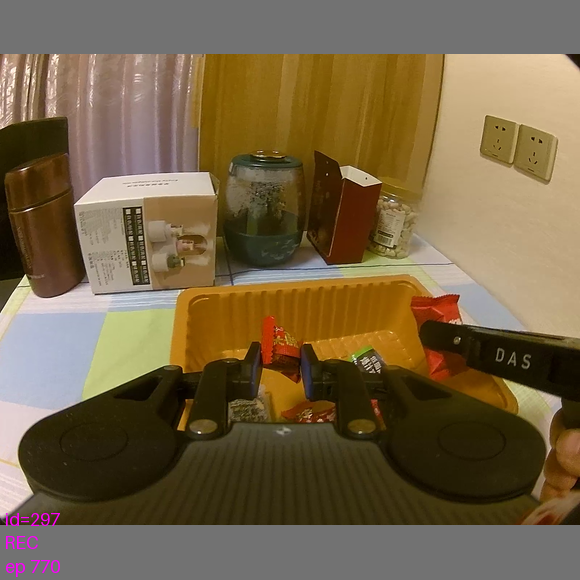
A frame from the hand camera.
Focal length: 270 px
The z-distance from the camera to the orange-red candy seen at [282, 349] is 146 millimetres.
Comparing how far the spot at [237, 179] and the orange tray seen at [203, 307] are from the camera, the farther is the spot at [237, 179].
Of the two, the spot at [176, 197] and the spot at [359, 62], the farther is the spot at [359, 62].
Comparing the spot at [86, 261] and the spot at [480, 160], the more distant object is the spot at [480, 160].
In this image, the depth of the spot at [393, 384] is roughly 81 millimetres.
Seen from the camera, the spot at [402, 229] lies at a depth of 460 millimetres.
